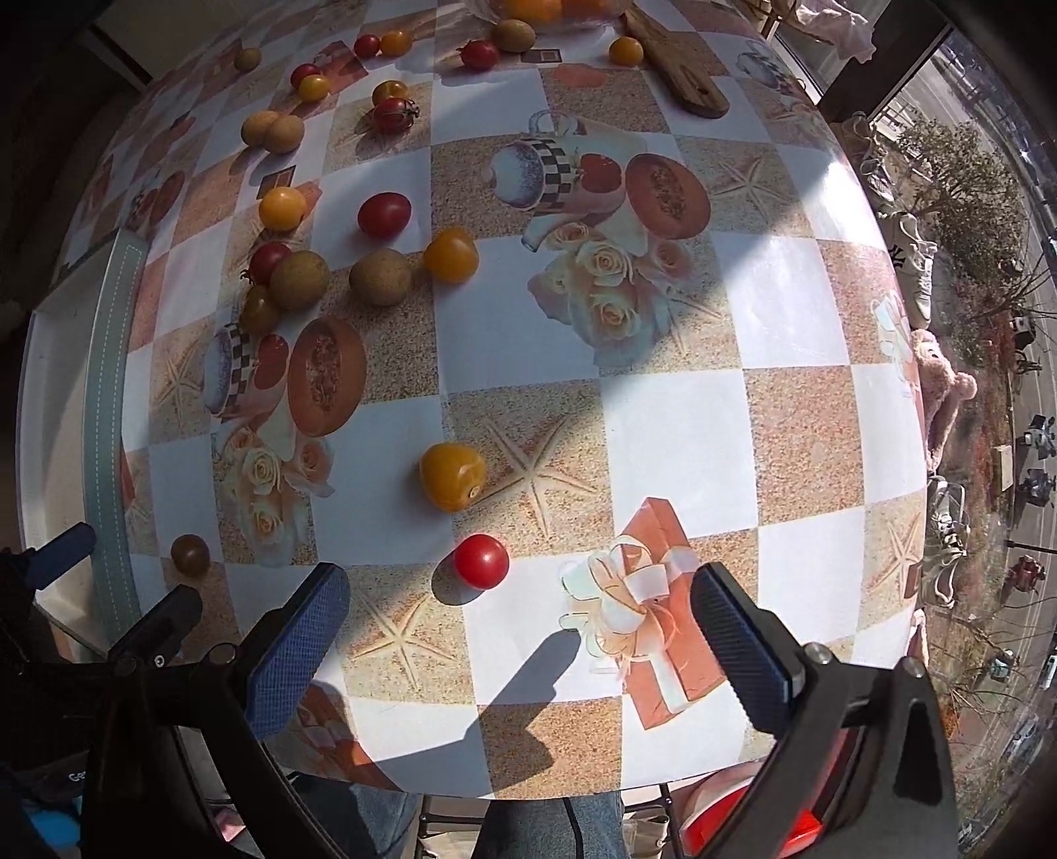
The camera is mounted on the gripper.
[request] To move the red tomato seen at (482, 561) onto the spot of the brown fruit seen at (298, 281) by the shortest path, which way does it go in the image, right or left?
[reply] left
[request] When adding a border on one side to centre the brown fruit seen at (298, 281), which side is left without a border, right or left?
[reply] right
